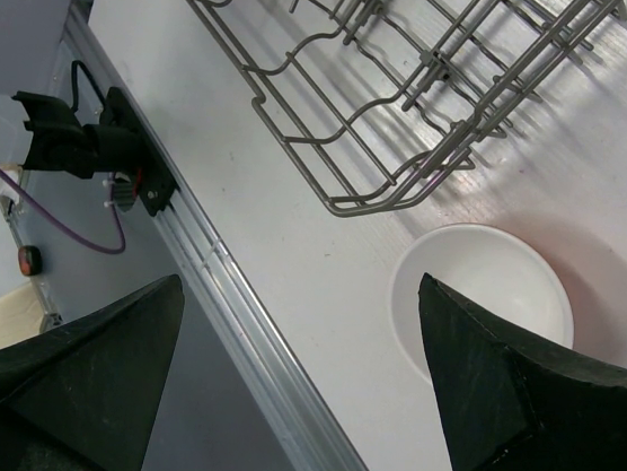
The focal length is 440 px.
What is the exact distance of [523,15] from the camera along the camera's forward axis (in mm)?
281

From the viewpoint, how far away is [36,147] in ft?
1.584

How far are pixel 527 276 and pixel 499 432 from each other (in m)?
0.247

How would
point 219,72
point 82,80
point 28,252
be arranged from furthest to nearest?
point 28,252, point 82,80, point 219,72

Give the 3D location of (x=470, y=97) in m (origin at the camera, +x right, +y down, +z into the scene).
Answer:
(0.110, -0.096, 0.308)

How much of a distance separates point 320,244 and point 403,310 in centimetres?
12.8

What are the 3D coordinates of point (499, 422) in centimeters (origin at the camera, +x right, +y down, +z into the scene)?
(3.5, 3.5, 8.2)

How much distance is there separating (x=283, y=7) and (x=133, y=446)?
0.409 m

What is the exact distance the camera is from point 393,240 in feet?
1.217

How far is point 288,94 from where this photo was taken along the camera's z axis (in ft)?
1.401

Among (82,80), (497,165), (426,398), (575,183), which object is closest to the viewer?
(575,183)

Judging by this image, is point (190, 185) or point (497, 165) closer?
point (497, 165)

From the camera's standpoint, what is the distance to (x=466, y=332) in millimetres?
101

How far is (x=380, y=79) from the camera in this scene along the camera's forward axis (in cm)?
36.0

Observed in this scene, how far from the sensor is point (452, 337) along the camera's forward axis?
0.110 m

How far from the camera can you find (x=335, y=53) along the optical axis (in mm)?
386

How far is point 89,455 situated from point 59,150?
497 millimetres

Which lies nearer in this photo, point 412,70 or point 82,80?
point 412,70

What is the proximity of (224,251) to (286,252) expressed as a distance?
0.099m

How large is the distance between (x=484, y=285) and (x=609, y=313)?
0.078 metres

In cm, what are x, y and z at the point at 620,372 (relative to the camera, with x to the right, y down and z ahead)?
(5.1, 2.3, 7.2)

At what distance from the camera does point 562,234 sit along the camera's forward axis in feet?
0.942
